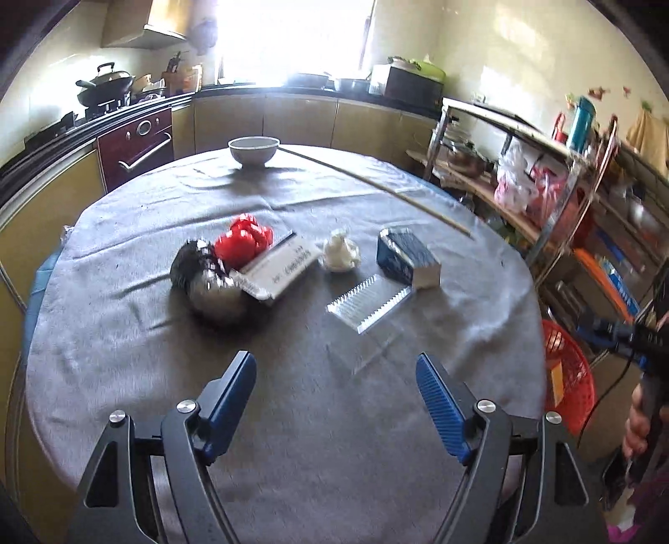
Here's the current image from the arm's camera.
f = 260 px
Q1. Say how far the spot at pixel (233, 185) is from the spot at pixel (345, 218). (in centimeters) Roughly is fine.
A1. Best guess: 23 cm.

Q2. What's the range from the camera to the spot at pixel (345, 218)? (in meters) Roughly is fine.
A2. 0.40 m.

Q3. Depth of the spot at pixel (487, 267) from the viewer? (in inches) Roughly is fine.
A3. About 15 in from the camera.

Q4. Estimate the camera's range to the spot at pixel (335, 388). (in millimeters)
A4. Around 201 mm.

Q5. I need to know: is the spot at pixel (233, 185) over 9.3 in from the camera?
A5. Yes.

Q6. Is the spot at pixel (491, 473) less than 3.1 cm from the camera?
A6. No.

